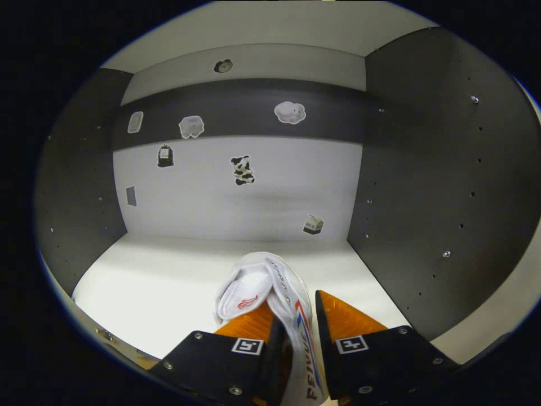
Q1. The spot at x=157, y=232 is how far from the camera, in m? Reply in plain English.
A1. It's 0.327 m away.

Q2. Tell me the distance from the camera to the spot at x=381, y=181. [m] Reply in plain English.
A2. 0.213 m, roughly.

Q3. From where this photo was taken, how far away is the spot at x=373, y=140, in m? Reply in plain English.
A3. The depth is 0.227 m.

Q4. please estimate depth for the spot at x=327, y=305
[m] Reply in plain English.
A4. It's 0.104 m away.

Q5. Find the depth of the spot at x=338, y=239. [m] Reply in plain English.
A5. 0.333 m, roughly.

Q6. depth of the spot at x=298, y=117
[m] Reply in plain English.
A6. Somewhere near 0.249 m.

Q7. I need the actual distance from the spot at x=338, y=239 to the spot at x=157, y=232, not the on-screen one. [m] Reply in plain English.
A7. Around 0.382 m.

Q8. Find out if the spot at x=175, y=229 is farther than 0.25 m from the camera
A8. yes

